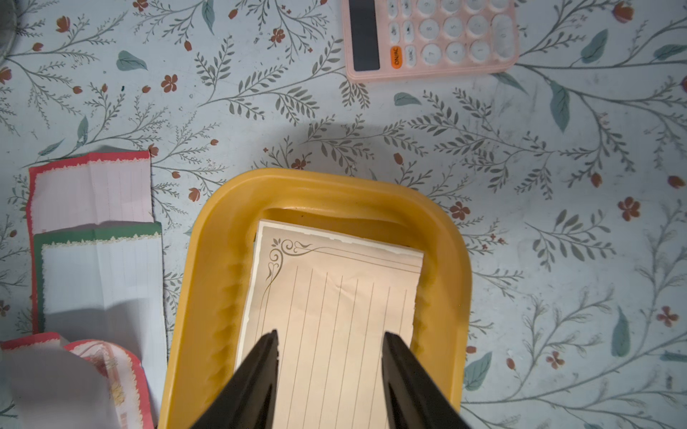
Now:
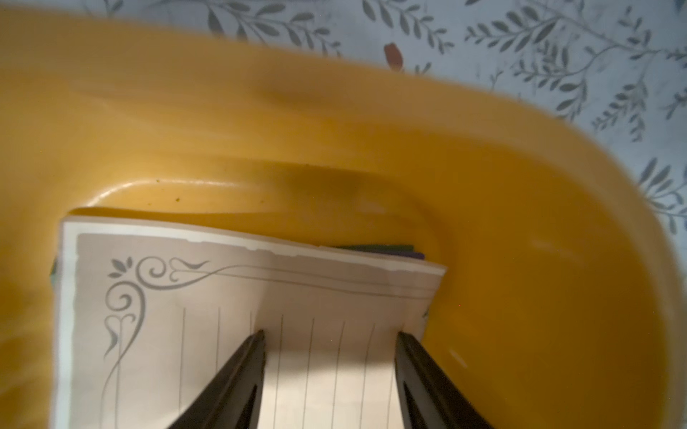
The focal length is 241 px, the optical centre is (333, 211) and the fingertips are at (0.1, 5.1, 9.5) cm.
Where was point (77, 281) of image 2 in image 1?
[260, 245]
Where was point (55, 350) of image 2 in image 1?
[251, 273]
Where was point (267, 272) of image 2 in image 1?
[337, 251]
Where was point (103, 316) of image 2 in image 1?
[267, 262]
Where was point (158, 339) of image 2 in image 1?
[288, 278]
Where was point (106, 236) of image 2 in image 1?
[272, 228]
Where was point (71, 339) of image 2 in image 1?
[256, 269]
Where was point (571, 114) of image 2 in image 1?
[499, 184]
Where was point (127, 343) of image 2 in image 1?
[274, 276]
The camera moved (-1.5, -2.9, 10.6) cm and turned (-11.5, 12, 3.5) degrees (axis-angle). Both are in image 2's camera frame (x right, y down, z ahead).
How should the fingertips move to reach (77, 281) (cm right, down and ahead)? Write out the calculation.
Match in image 1: (260, 245)
Lens distortion: small
Corrected for the turn = (260, 245) rotated by (11.5, -12, -3.5) degrees = (202, 203)
Shift in x = 202 - 77 = 125 px
Pixels from centre = 202 - 333 = -131 px
Depth = (focal length * move right - pixels from centre * move ahead) / shift = (241 * (-1.5) - (-131) * 10.6) / 125 = (-361.5 - (-1388.6)) / 125 = 1027.1 / 125 = 8.2 cm
Right of the camera = (x - centre x) * depth / focal length = (77 - 333) * 8.2 / 241 = -8.7 cm
Down from the camera = (y - centre y) * depth / focal length = (281 - 211) * 8.2 / 241 = 2.4 cm
From the fingertips = (right, down, depth) - fingertips = (-8.7, 2.4, 8.2) - (0.1, 5.1, 9.5) = (-8.8, -2.7, -1.3) cm
Between the fingers? no
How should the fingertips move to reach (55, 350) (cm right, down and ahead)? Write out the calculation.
Match in image 1: (251, 273)
Lens distortion: small
Corrected for the turn = (251, 273) rotated by (11.5, -12, -3.5) degrees = (196, 233)
Shift in x = 196 - 55 = 141 px
Pixels from centre = 196 - 333 = -137 px
Depth = (focal length * move right - pixels from centre * move ahead) / shift = (241 * (-1.5) - (-137) * 10.6) / 141 = (-361.5 - (-1452.2)) / 141 = 1090.7 / 141 = 7.7 cm
Right of the camera: about -8.9 cm
Down from the camera: about 4.2 cm
From the fingertips = (right, down, depth) - fingertips = (-8.9, 4.2, 7.7) - (0.1, 5.1, 9.5) = (-9.0, -0.9, -1.8) cm
Between the fingers? no
